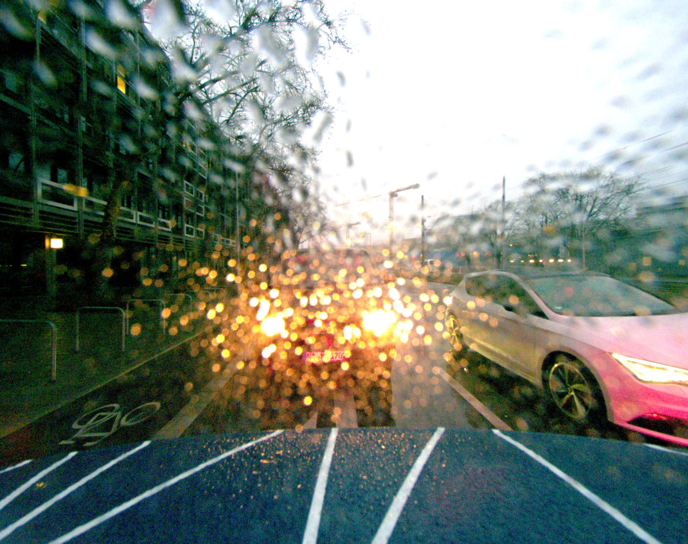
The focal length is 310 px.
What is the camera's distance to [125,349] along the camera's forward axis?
6.39 m

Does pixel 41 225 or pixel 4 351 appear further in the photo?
pixel 41 225

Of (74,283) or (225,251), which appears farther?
(225,251)

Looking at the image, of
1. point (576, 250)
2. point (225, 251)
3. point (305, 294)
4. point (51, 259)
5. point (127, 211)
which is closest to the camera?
point (305, 294)

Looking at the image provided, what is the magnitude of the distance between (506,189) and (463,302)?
596 inches

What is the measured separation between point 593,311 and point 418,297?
37.0 ft

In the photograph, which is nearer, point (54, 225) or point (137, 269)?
point (54, 225)

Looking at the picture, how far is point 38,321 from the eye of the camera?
9.39m

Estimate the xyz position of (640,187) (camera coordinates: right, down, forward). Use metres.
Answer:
(52.86, -15.06, 57.41)

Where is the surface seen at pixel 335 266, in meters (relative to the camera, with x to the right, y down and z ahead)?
(-0.15, -0.10, 5.76)

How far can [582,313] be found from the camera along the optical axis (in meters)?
4.42

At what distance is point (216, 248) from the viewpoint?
37000mm

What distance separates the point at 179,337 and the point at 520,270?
67.2 meters

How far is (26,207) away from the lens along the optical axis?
12947 millimetres

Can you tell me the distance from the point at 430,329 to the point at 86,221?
1828 cm

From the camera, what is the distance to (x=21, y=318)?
31.9 ft

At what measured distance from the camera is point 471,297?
202 inches

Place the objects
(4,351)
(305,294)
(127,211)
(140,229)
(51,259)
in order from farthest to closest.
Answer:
(140,229) > (127,211) > (51,259) > (4,351) > (305,294)

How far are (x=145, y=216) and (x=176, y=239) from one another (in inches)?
262

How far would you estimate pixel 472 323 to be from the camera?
487cm

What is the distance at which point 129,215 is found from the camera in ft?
71.2

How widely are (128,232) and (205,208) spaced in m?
14.1

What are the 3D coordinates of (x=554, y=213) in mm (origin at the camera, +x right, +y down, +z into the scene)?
(44120, -12190, 66888)
